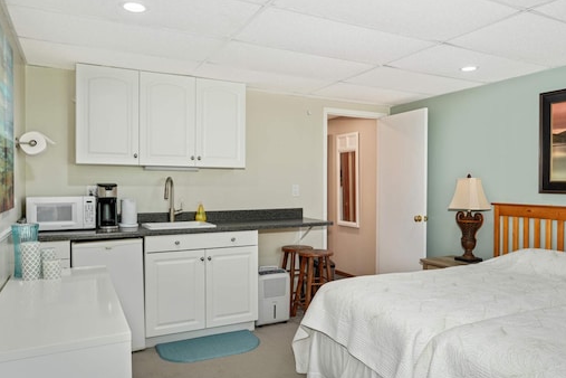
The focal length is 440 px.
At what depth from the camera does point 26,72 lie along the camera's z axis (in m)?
3.53

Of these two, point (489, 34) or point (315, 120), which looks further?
point (315, 120)

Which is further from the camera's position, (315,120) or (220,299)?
(315,120)

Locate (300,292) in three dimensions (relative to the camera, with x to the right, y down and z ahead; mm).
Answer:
(182, 1031, 4391)

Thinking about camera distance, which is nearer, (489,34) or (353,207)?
(489,34)

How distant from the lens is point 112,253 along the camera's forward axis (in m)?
3.33

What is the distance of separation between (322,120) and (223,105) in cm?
125

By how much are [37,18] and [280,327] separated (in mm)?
2984

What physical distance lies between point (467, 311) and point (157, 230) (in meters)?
2.34

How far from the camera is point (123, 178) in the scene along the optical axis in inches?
153

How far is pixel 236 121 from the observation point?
4036 mm

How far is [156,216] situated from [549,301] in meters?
3.10

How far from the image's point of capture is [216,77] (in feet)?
12.6

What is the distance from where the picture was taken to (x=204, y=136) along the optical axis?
3.91 meters

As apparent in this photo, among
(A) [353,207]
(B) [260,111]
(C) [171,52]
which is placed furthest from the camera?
(A) [353,207]

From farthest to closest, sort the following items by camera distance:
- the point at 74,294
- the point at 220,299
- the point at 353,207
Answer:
the point at 353,207, the point at 220,299, the point at 74,294

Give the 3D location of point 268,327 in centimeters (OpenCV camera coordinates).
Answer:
(-13, 124, 399)

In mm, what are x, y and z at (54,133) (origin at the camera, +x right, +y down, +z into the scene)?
(-1854, -450, 3635)

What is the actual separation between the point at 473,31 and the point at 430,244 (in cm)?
257

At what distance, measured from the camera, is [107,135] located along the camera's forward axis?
3.56 m

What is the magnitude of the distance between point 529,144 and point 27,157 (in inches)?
161

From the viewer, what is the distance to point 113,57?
3281 millimetres

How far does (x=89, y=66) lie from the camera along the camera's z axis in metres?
3.48
